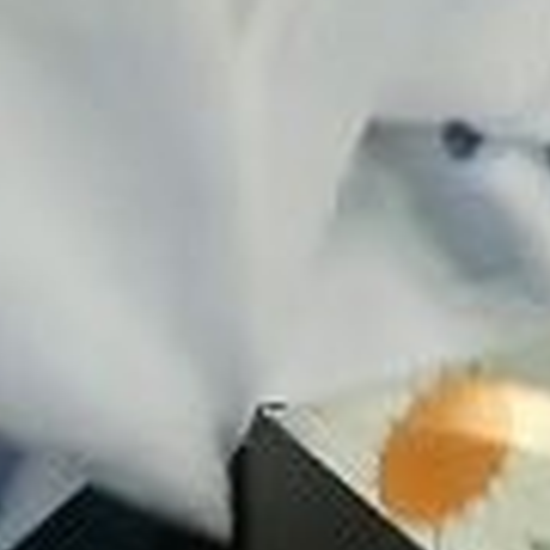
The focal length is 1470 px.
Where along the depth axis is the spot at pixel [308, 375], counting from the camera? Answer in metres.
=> Around 0.301 metres.
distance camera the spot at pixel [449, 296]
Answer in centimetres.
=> About 31.6 centimetres.
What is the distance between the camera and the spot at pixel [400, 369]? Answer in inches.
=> 12.4 inches from the camera.
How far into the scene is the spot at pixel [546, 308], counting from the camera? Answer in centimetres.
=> About 33.4 centimetres from the camera.
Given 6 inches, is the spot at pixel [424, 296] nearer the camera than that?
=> nope
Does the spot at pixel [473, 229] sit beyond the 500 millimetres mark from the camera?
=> nope
